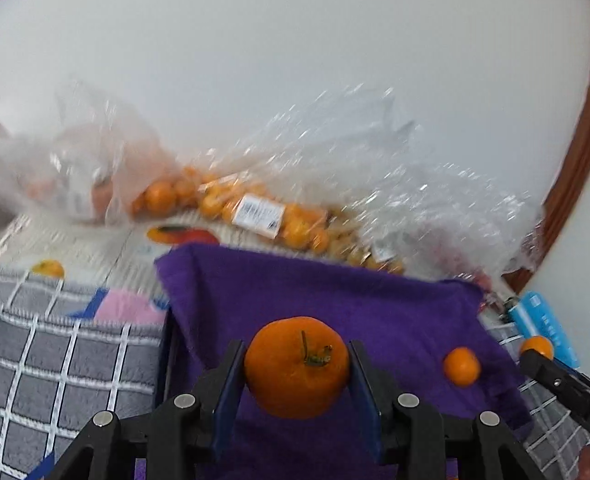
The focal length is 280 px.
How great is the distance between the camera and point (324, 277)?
26.8 centimetres

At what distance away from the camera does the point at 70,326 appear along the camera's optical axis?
15.6cm

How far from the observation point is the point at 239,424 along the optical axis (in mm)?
143

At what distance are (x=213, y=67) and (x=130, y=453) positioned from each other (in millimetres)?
396

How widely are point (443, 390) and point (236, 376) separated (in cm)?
22.0

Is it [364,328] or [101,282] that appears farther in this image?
[364,328]

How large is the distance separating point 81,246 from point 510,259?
0.676 metres

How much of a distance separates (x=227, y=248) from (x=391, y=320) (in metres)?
0.180

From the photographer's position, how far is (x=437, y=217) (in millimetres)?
325

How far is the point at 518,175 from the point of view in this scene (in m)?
0.444

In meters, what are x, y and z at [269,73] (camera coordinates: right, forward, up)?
(-0.034, 0.329, 0.224)

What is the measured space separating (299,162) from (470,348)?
300mm

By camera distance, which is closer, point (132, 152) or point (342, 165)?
point (132, 152)

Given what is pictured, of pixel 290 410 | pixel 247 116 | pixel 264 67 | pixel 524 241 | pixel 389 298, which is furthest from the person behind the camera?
pixel 524 241

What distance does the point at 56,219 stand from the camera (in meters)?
0.243

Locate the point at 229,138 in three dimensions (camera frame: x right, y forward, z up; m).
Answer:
(-0.090, 0.366, 0.142)

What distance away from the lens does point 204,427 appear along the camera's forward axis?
6.2cm

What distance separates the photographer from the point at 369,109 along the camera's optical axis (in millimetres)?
291

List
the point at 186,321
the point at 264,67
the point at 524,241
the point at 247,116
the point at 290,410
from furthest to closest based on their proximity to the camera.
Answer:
the point at 524,241 > the point at 247,116 > the point at 264,67 > the point at 186,321 > the point at 290,410

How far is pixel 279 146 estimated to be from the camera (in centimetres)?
32.5

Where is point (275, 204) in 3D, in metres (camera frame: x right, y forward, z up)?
(-0.023, 0.329, 0.041)

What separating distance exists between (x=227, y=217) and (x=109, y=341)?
20.2 cm

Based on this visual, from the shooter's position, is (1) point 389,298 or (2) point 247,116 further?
(2) point 247,116
